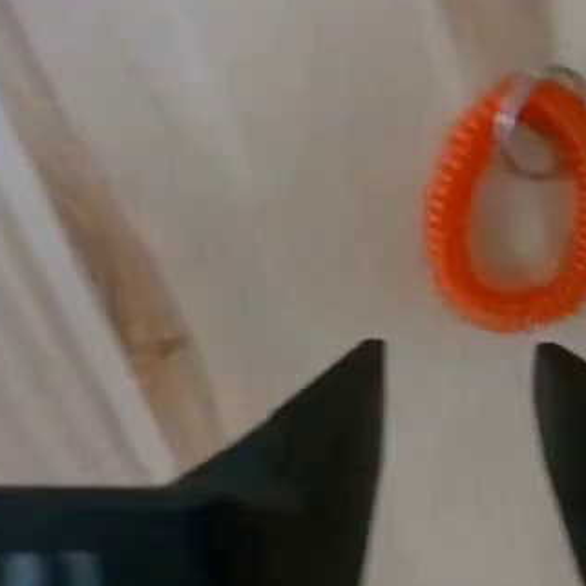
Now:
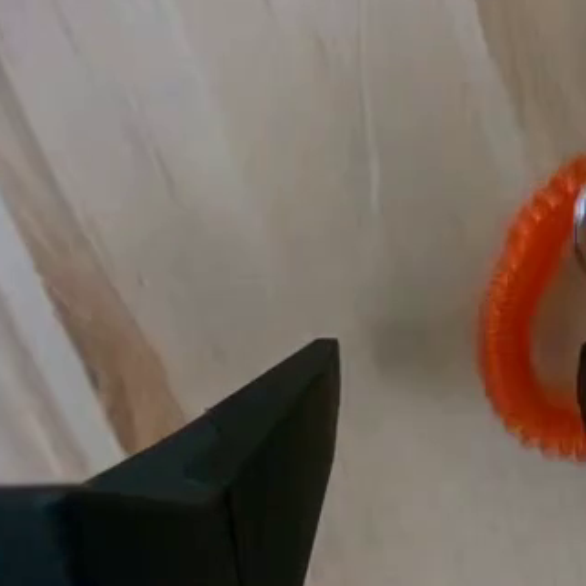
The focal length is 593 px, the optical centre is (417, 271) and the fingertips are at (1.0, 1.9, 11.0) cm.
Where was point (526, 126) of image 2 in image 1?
[461, 47]
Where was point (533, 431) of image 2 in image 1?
[469, 313]
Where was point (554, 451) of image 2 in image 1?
[487, 329]
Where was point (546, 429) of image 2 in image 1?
[480, 310]
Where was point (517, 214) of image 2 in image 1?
[454, 126]
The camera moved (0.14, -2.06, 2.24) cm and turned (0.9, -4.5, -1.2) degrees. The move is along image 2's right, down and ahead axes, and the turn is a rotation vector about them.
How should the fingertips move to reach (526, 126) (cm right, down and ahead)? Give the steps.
In image 1: (461, 47)
Lens distortion: small
Corrected for the turn = (461, 47) rotated by (-0.9, 4.5, 1.2) degrees = (512, 57)
Shift in y = 57 − 126 = -69 px
Pixels from centre = 57 − 271 = -214 px
Depth = (focal length × move down − pixels from centre × move ahead) / shift = (593 × (-2.06) − (-214) × 2.24) / (-69) = (-1221.58 − (-479.36)) / (-69) = -742.22 / (-69) = 10.8 cm
Right of the camera = (x − centre x) × depth / focal length = (526 − 417) × 10.8 / 593 = 2.0 cm
Down from the camera = (y − centre y) × depth / focal length = (126 − 271) × 10.8 / 593 = -2.6 cm
Offset = (right, down, depth) − fingertips = (2.0, -2.6, 10.8) − (1.0, 1.9, 11.0) = (1.0, -4.5, -0.2) cm
Between the fingers? no
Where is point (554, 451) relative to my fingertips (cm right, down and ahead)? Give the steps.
In image 1: (487, 329)
Lens distortion: small
Corrected for the turn = (487, 329) rotated by (-0.9, 4.5, 1.2) degrees = (534, 341)
Shift in y = 341 − 451 = -110 px
Pixels from centre = 341 − 271 = 70 px
Depth = (focal length × move down − pixels from centre × move ahead) / shift = (593 × (-2.06) − 70 × 2.24) / (-110) = (-1221.58 − 156.8) / (-110) = -1378.38 / (-110) = 12.5 cm
Right of the camera = (x − centre x) × depth / focal length = (554 − 417) × 12.5 / 593 = 2.9 cm
Down from the camera = (y − centre y) × depth / focal length = (451 − 271) × 12.5 / 593 = 3.8 cm
Offset = (right, down, depth) − fingertips = (2.9, 3.8, 12.5) − (1.0, 1.9, 11.0) = (1.9, 1.9, 1.5) cm
Between the fingers? no
